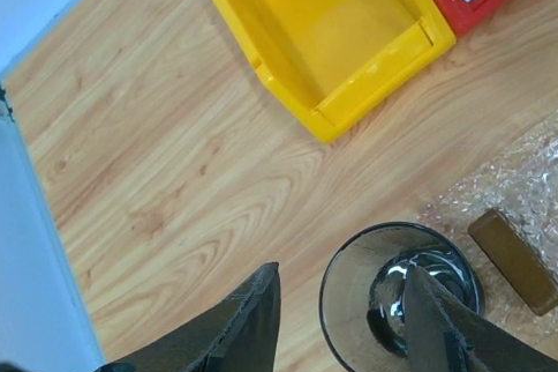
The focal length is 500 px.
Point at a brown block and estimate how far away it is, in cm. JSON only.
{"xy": [514, 257], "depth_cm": 25.6}
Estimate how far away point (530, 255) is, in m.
0.254
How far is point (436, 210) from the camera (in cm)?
35.9
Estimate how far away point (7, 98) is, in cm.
59.1
